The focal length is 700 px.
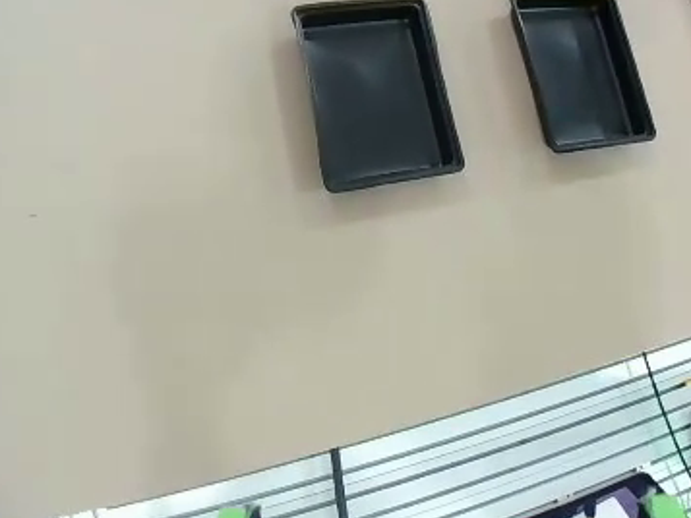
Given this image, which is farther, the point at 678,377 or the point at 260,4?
the point at 678,377

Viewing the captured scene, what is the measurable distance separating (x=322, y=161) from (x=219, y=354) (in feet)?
0.65

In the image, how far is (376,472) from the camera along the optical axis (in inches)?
30.68

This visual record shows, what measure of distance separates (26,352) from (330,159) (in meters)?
0.34

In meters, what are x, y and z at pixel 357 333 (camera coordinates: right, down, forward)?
(0.010, 0.070, 0.654)

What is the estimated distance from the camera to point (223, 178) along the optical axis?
0.65 metres

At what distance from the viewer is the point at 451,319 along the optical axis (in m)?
0.67

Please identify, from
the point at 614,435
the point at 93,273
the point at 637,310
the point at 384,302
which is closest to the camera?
the point at 93,273

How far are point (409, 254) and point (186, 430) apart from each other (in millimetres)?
268

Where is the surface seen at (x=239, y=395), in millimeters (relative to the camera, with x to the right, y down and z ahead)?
(-99, 123, 627)

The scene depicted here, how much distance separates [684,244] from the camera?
0.73 m

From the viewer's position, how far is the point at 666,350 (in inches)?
33.87

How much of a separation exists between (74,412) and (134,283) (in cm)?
13.1

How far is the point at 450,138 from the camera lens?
66.9cm

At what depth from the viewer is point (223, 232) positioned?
0.64 meters

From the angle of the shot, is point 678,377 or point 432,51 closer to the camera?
point 432,51

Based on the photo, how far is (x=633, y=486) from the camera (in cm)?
81.5

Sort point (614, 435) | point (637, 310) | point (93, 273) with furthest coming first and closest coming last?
point (614, 435)
point (637, 310)
point (93, 273)

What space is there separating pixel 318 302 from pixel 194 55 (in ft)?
0.89

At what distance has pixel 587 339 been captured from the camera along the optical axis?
2.288 ft

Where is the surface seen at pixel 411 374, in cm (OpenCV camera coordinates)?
(6.2, 11.0, 65.9)

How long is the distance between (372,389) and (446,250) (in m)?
0.15

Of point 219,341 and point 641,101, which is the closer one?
point 219,341
